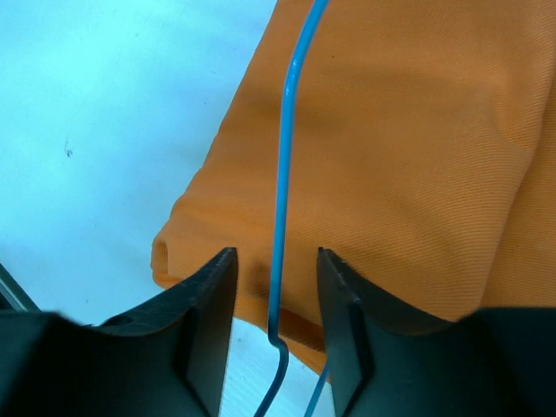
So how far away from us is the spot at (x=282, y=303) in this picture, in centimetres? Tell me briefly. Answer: The estimated depth of the spot at (x=282, y=303) from the camera is 17.2 centimetres.
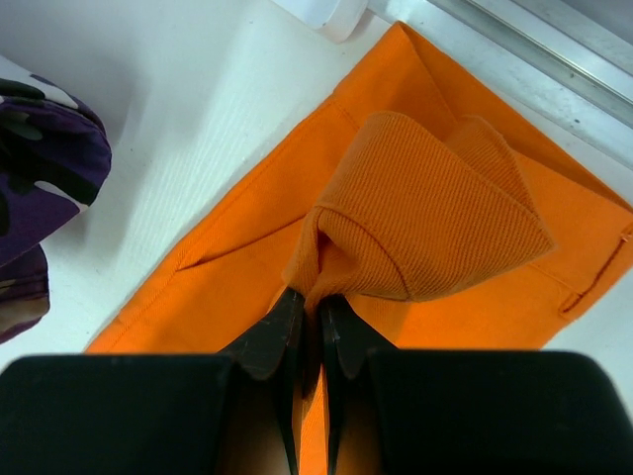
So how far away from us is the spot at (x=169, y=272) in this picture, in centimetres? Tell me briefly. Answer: The estimated depth of the spot at (x=169, y=272) from the camera is 26.0 centimetres.
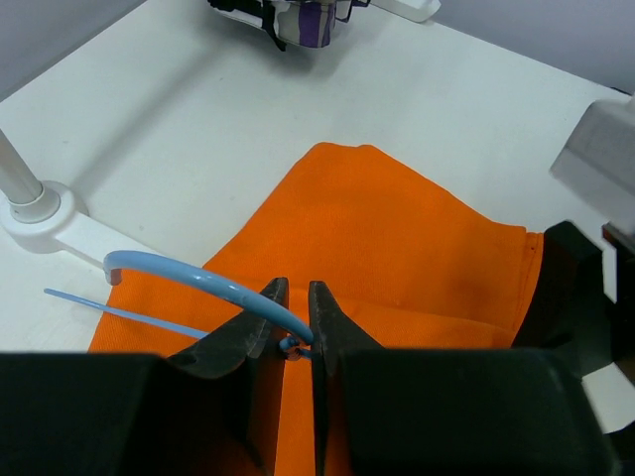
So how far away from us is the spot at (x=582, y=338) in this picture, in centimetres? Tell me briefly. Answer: The estimated depth of the spot at (x=582, y=338) from the camera is 16.6 centimetres.
